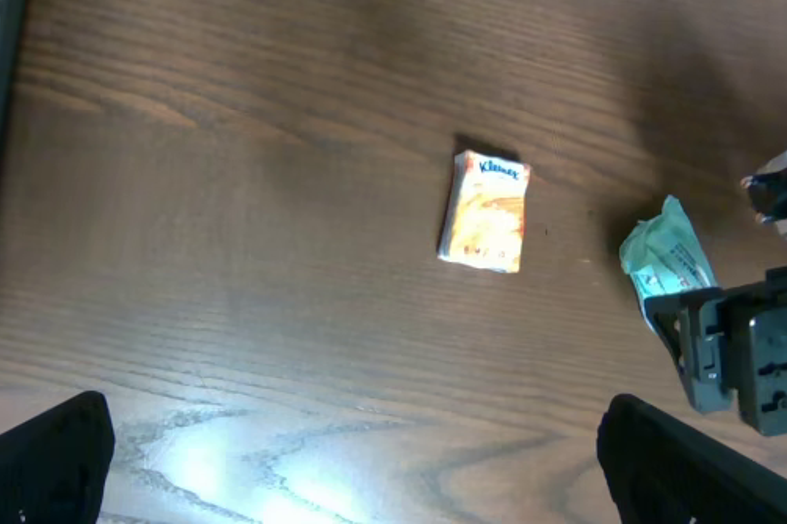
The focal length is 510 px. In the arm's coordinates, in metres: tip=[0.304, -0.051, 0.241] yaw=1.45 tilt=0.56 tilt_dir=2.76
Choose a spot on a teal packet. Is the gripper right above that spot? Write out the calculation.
Teal packet: pixel (667, 265)
Spot straight below the gripper: (293, 323)
Offset right in the picture: about 0.244 m
Offset up in the picture: about 0.041 m
Picture right, in the arm's axes = (cos(yaw), sin(yaw)) = (cos(1.45), sin(1.45)) = (0.121, 0.993)
Picture up, in the arm's axes = (-sin(yaw), cos(yaw)) = (-0.993, 0.121)
Move = offset right * picture right + offset up * picture up = 0.244 * (0.121, 0.993) + 0.041 * (-0.993, 0.121) = (-0.011, 0.247) m
Goal = tip + move = (0.304, -0.051) + (-0.011, 0.247) = (0.293, 0.196) m
Distance to move = sqrt((-0.011)^2 + 0.247^2) = 0.247 m
Lined up (within 0.02 m)? 0.247 >= 0.02, so no
